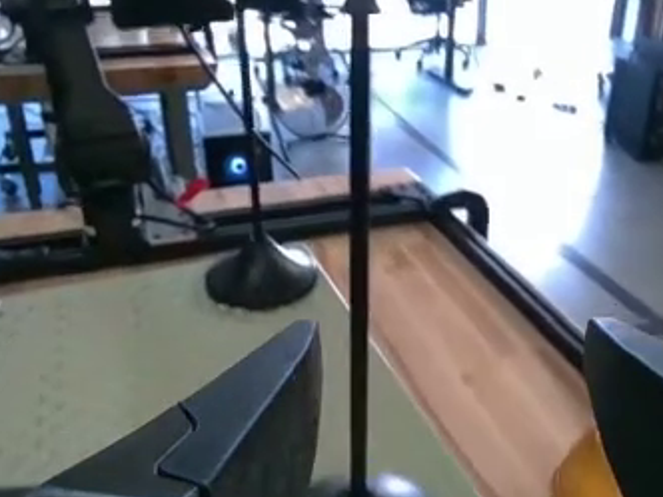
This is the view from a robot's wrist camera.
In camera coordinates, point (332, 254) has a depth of 29.4 inches.
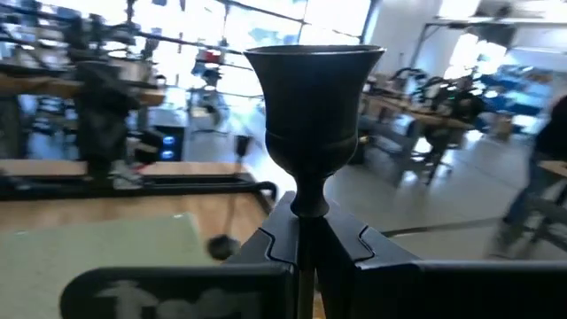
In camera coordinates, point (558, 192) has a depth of 93.4 inches.
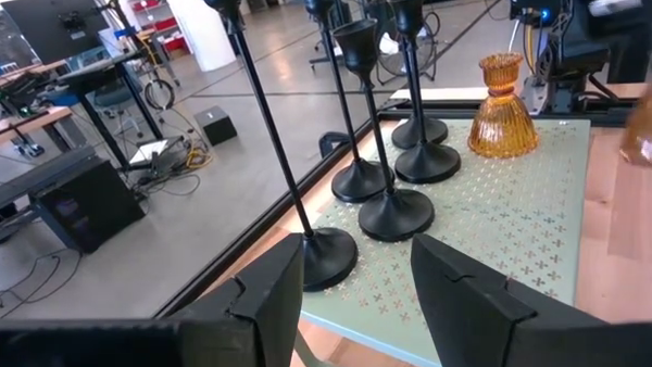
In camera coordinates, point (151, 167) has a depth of 119.4 inches.
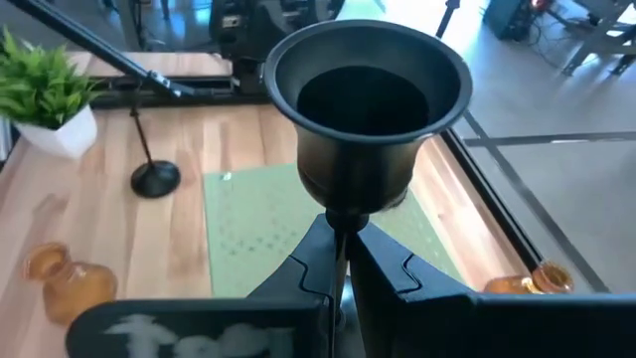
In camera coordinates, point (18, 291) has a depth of 14.3 inches.
